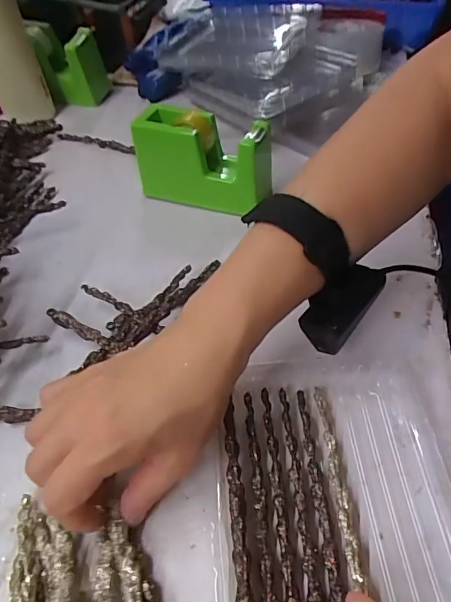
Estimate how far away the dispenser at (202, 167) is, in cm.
46.1
